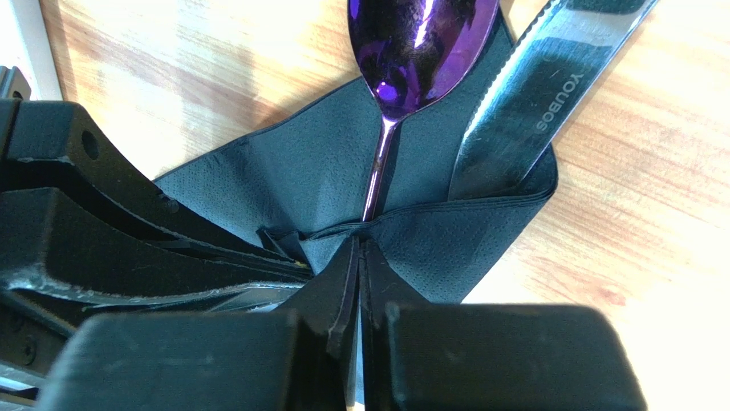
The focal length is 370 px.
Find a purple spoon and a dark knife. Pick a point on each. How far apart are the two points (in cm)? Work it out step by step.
Purple spoon: at (420, 43), depth ≈ 9.8 cm
Dark knife: at (535, 94), depth ≈ 9.6 cm
Offset in the image plane ≈ 3.3 cm
Depth offset = 9.8 - 9.6 = 0.2 cm
Distance = sqrt(offset in the image plane^2 + depth offset^2) = sqrt(3.3^2 + 0.2^2) = 3.3 cm
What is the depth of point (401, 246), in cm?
13.9
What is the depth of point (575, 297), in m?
0.127
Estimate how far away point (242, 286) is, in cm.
13.8
